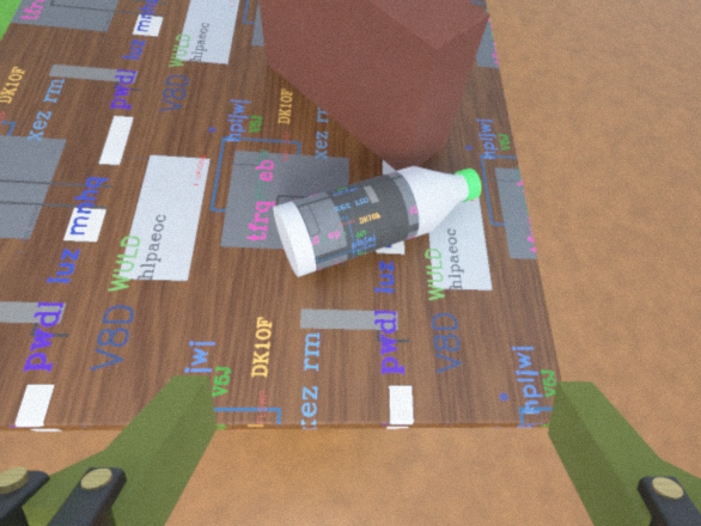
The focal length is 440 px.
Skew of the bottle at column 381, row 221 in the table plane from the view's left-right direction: 23°
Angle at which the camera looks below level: 61°
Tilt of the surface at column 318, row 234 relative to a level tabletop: 35°
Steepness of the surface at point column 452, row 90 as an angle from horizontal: 90°
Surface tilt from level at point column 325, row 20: 90°
